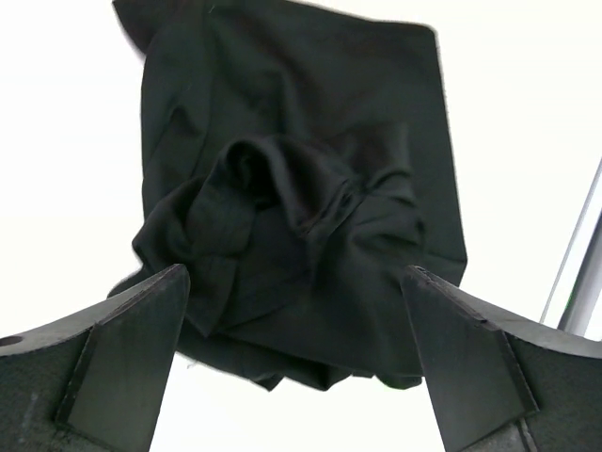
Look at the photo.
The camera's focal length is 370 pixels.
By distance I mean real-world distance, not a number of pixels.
The direct distance between the point at [251, 375] and the point at [233, 162] works out to 5 in.
Taking depth into account, the point at [403, 25] and the point at [282, 238] are 8 in apart.
In the depth comparison of the point at [242, 420] and the point at [233, 162], the closer one is the point at [233, 162].
